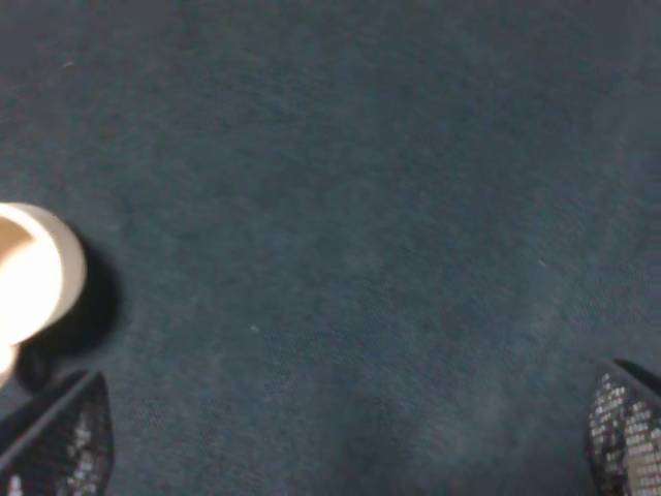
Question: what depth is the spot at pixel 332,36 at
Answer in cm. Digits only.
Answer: 28.6

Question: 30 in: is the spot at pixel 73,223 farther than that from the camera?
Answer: No.

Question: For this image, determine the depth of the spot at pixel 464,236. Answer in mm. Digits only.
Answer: 300

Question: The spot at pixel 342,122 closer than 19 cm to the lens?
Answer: No.

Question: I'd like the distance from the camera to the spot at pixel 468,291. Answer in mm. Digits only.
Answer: 302

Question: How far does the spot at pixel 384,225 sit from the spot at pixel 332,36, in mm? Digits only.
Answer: 89

